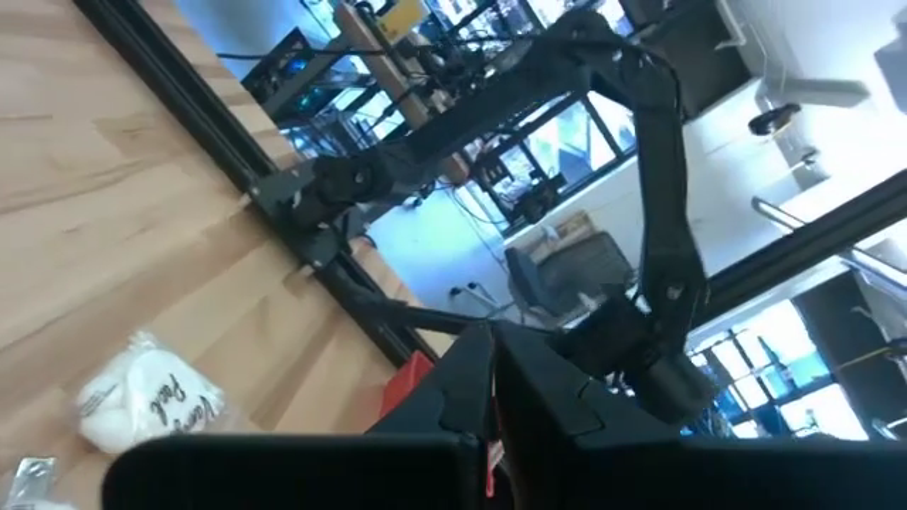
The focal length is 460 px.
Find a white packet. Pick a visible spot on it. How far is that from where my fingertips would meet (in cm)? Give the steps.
Where the fingertips would meet: at (499, 339), depth ≈ 11.0 cm
White packet: at (149, 398), depth ≈ 29.2 cm
Forward = object depth − fingertip depth = 29.2 − 11.0 = 18.2 cm
Right of the fingertips ≈ -20.7 cm
Down from the fingertips ≈ 7.1 cm
Distance = √(forward² + right² + down²) = √(18.2² + (-20.7)² + 7.1²) = 28.5 cm
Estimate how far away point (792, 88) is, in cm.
371.4
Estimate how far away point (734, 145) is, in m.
4.02
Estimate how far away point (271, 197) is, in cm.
53.8
